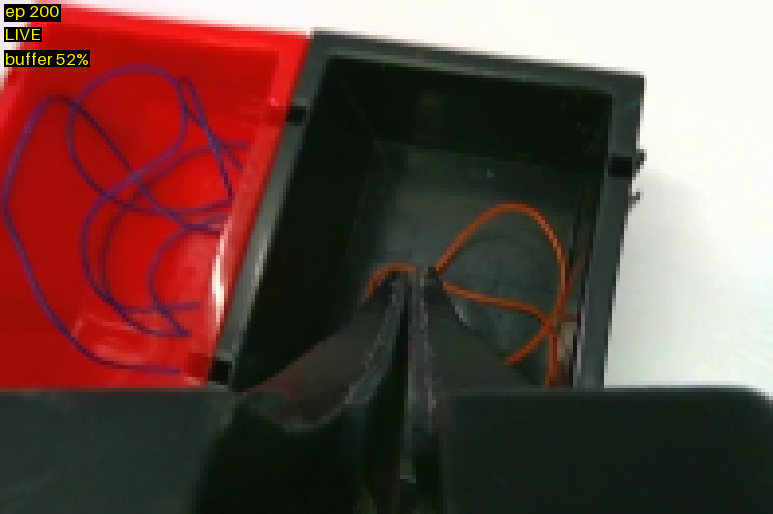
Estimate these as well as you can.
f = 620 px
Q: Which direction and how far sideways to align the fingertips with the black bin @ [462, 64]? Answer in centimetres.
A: Right: 1.6 cm
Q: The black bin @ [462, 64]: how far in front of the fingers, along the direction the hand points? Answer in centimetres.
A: 9.2 cm
